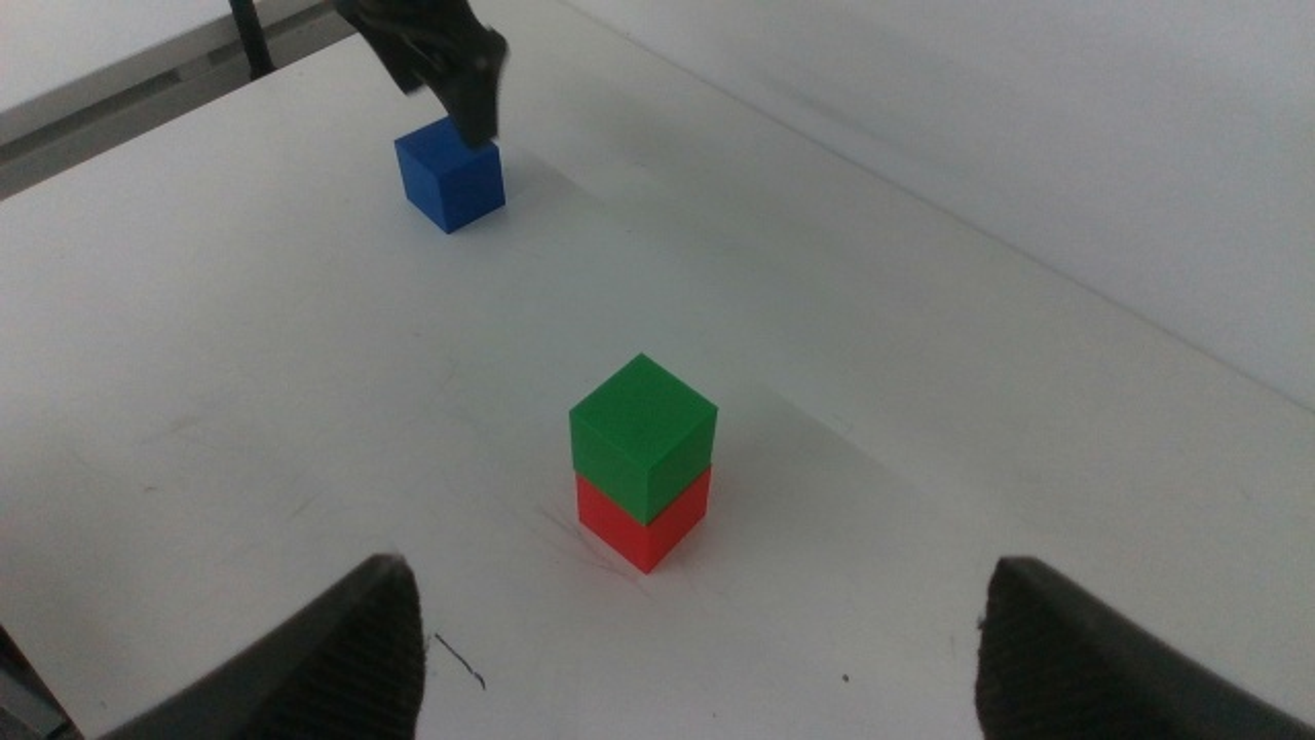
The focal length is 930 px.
For the green cube located at column 642, row 422, is its width over 10 centimetres? (yes/no)
no
How wide should I open the fingers to get around the blue cube located at column 448, row 171? Reply in plain English.
Around 7.2 centimetres across.
The green cube located at column 642, row 422 is how far from the camera? Reply in plain English.
Roughly 43.3 centimetres from the viewpoint.
How far away does the blue cube located at column 448, row 171 sit from the point where this was shot? Reply in plain English.
The blue cube located at column 448, row 171 sits about 61.2 centimetres away.
Estimate, in the real 3D scene, the distance from the blue cube located at column 448, row 171 to the green cube located at column 642, row 422. Reply in plain English.
Estimated: 27.0 centimetres.
